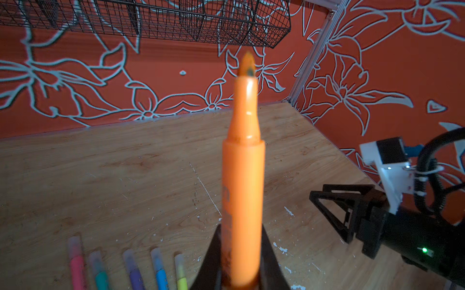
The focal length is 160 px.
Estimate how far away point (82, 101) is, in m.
0.436
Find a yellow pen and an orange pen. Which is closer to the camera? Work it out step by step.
Yellow pen: pixel (178, 258), depth ~ 30.6 cm
Orange pen: pixel (243, 143), depth ~ 5.6 cm
Depths: 5.6 < 30.6
Closer: orange pen
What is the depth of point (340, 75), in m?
0.676
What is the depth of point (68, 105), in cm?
42.4
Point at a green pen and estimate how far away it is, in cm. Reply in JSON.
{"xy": [100, 276], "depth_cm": 26.2}
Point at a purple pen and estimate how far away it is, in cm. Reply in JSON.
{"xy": [128, 255], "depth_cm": 29.1}
